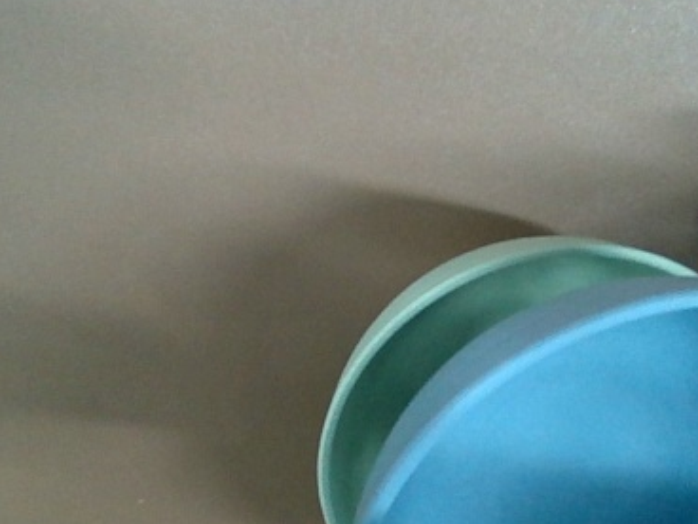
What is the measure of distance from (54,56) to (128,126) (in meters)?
0.026

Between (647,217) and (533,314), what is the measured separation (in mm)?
114

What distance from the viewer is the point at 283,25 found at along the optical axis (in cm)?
21.5

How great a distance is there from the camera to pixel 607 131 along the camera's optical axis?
0.228m

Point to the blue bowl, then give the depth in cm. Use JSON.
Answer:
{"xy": [679, 479], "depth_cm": 17.6}

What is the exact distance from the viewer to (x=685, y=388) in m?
0.167

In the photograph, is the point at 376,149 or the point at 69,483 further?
the point at 69,483

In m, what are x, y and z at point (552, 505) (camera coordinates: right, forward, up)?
(0.052, 0.180, -0.062)

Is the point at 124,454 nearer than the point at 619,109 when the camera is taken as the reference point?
No

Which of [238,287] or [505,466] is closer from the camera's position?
[505,466]

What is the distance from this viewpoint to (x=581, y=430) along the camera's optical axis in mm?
173

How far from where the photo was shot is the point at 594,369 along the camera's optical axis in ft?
0.547

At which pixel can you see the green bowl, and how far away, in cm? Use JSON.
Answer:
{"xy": [412, 348], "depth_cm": 20.3}

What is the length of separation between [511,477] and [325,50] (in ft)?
0.423

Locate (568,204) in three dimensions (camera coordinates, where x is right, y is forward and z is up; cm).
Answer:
(7.0, 23.4, 1.8)

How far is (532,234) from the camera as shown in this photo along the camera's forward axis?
23.7cm

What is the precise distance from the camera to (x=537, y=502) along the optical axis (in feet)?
0.590

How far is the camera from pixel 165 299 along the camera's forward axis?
239 mm

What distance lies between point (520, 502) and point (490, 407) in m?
0.031
